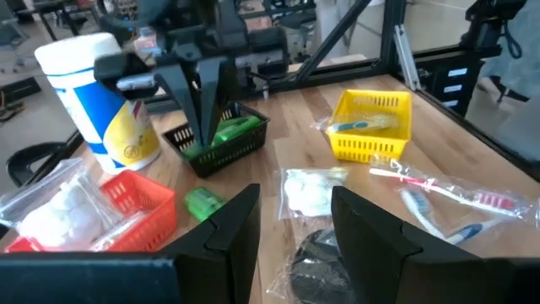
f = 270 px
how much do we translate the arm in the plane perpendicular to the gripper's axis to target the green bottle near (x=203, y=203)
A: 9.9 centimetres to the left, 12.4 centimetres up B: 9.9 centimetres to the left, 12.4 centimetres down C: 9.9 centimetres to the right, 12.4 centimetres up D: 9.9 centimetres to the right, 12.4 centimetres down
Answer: B
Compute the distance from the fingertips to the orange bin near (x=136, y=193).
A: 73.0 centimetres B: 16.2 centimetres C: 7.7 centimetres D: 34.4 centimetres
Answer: D
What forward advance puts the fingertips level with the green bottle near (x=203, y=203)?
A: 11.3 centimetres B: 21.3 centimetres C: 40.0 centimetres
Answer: B
